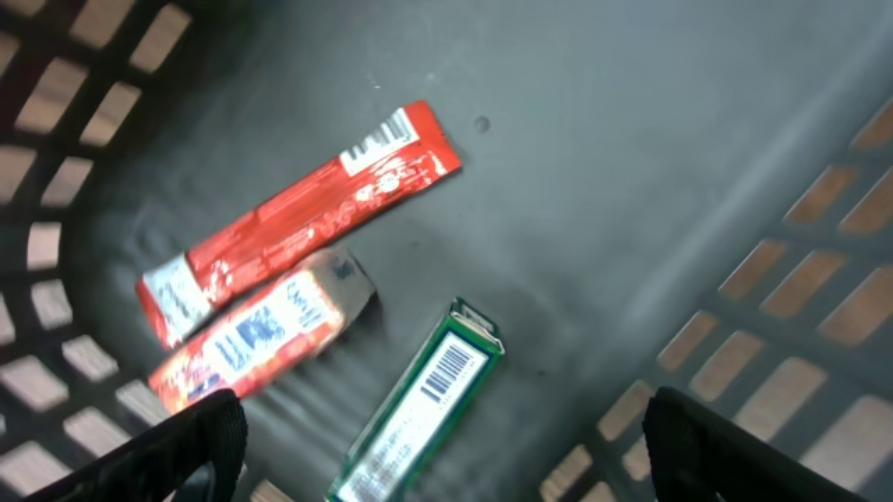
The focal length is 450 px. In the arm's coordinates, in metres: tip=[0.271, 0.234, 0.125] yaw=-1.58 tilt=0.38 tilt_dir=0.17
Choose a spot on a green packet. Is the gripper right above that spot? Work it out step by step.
Green packet: pixel (416, 416)
Going straight down, the gripper lands at: (459, 326)
Error right in the image ≈ -0.016 m
Error up in the image ≈ -0.037 m
Image right, in the arm's axes = (cos(yaw), sin(yaw)) = (cos(-1.58), sin(-1.58)) = (-0.009, -1.000)
Image up, in the arm's axes = (-sin(yaw), cos(yaw)) = (1.000, -0.009)
Move = error right × image right + error up × image up = -0.016 × (-0.009, -1.000) + (-0.037) × (1.000, -0.009) = (-0.037, 0.016) m
Goal = tip + move = (0.271, 0.234) + (-0.037, 0.016) = (0.234, 0.250) m
Distance to move = √((-0.037)² + 0.016²) = 0.040 m
Lined up (within 0.02 m)? 0.040 ≥ 0.02, so no
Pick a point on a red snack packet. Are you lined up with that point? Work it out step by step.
Red snack packet: pixel (405, 158)
Going straight down, the gripper lands at: (459, 326)
Error right in the image ≈ -0.026 m
Error up in the image ≈ 0.065 m
Image right, in the arm's axes = (cos(yaw), sin(yaw)) = (cos(-1.58), sin(-1.58)) = (-0.009, -1.000)
Image up, in the arm's axes = (-sin(yaw), cos(yaw)) = (1.000, -0.009)
Move = error right × image right + error up × image up = -0.026 × (-0.009, -1.000) + 0.065 × (1.000, -0.009) = (0.065, 0.025) m
Goal = tip + move = (0.271, 0.234) + (0.065, 0.025) = (0.336, 0.259) m
Distance to move = √(0.065² + 0.025²) = 0.070 m
Lined up (within 0.02 m)? 0.070 ≥ 0.02, so no
